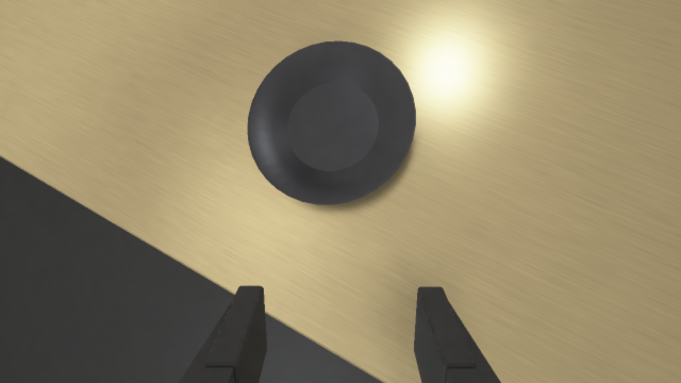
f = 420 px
<question>I need to know which is nearer the camera, pixel (123, 245) or the plate located at (331, 122).</question>
<answer>the plate located at (331, 122)</answer>
<question>Depth comparison between pixel (654, 249) and pixel (57, 347): which is farther?</question>
<answer>pixel (57, 347)</answer>
<question>Say how far pixel (610, 197) is from the plate located at (331, 122).</question>
<answer>25.0 centimeters</answer>
<question>Taking depth into account, what's the distance between pixel (123, 245) and pixel (445, 205)?</question>
<answer>112.6 centimeters</answer>
<question>please estimate depth for pixel (251, 281)</question>
<answer>39.5 centimeters</answer>
<question>Could you estimate how far pixel (610, 197) is from the camera?</question>
<answer>35.4 centimeters</answer>
